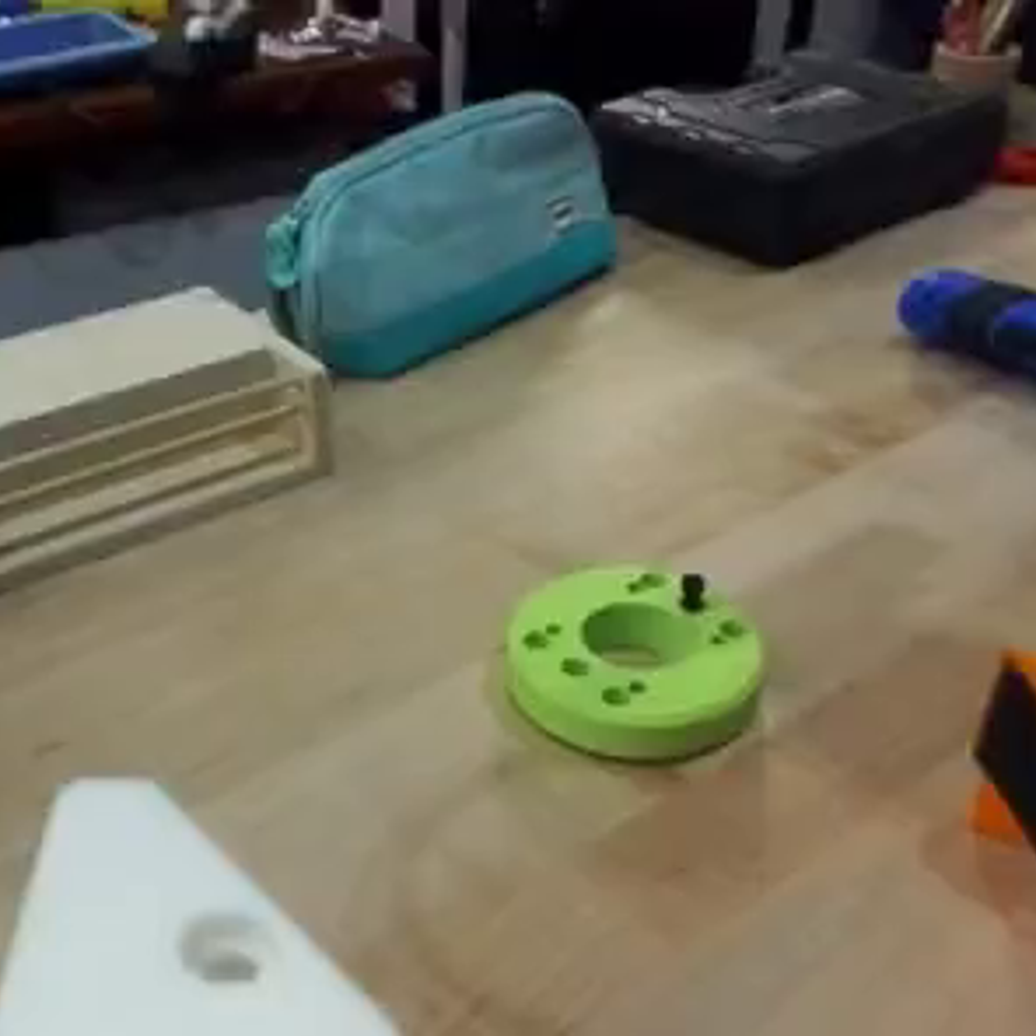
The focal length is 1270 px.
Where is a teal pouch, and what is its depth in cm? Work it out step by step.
Location: (432, 239)
Edge pixels: (392, 138), (482, 335)
Size in the image = sqrt((482 - 392)**2 + (335 - 138)**2) = 217 px
Actual size ~ 10.8 cm
Depth = focal length * actual size / size in the image = 1270 * 10.8 / 217 = 63.2 cm
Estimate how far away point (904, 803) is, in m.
0.404
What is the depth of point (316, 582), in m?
0.504
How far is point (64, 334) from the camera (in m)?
0.574
